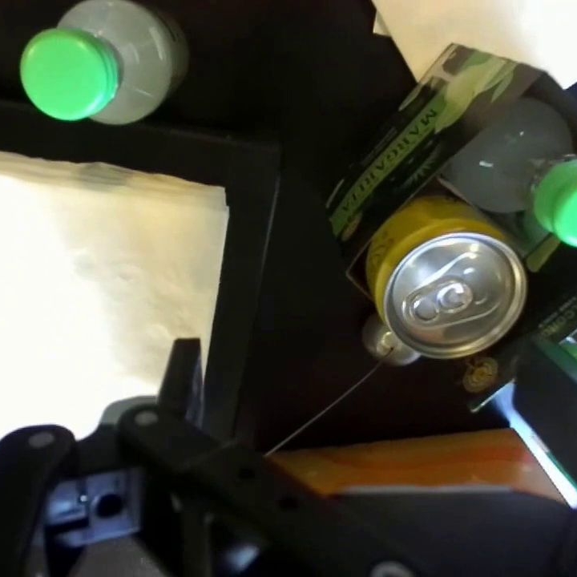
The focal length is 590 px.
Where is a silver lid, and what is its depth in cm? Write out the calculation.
Location: (457, 283)
Endpoints: (406, 344), (505, 245)
Size in pixels = sqrt((505 - 406)^2 + (344 - 245)^2) = 140 px
Real size: about 5.5 cm
Depth = focal length * real size / size in pixels = 590 * 5.5 / 140 = 23.2 cm
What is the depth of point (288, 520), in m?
0.081
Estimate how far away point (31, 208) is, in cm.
26.9
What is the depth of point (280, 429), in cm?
43.0
